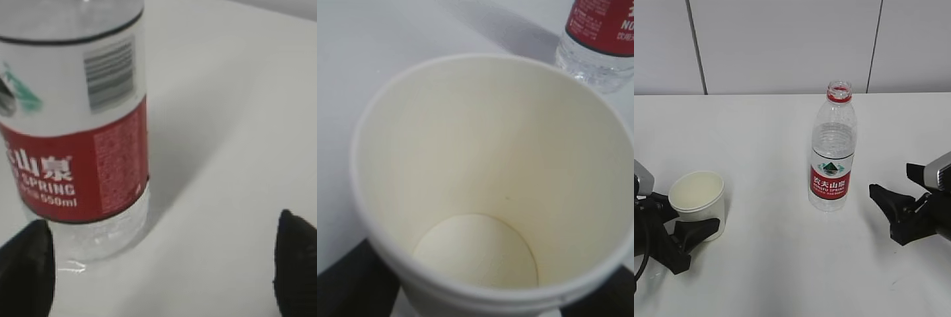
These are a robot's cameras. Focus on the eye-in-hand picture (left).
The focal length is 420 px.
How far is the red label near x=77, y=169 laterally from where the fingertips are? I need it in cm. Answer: Should be 3.3 cm left.
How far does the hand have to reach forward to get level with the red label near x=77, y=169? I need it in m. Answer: About 0.050 m.
